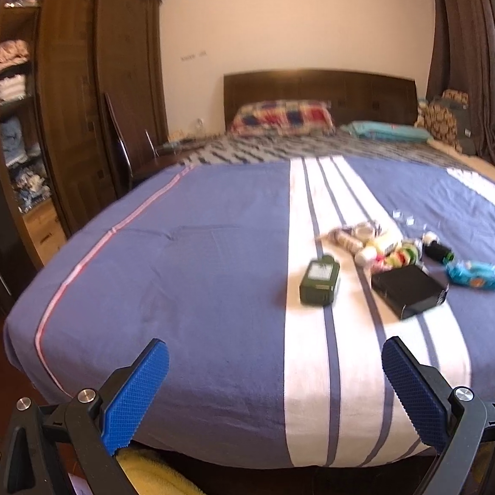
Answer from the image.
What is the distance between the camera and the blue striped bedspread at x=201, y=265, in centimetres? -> Roughly 38.5 centimetres.
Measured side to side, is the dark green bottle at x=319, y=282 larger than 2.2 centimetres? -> Yes.
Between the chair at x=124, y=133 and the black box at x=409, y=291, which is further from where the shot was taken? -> The chair.
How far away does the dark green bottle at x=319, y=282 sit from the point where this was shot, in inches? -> Roughly 11.7 inches.
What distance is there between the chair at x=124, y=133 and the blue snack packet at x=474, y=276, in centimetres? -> Roughly 179.9 centimetres.
